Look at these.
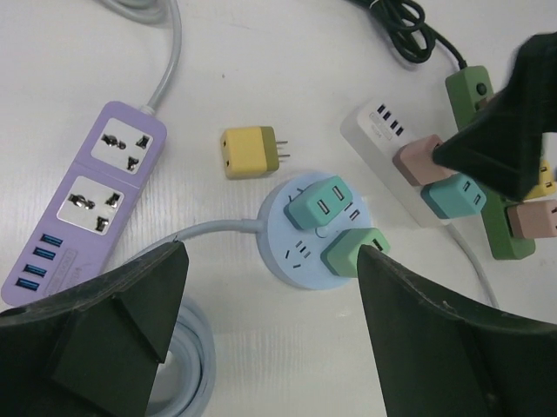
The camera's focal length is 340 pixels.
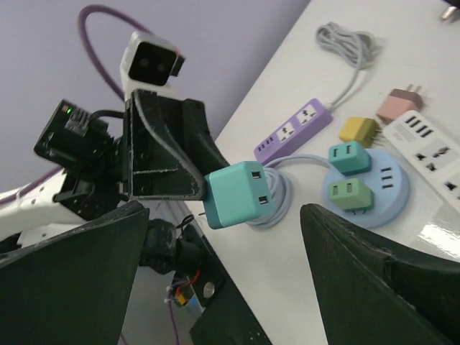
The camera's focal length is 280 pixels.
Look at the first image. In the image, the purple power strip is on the left.
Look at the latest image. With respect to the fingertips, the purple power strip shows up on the right side of the frame.
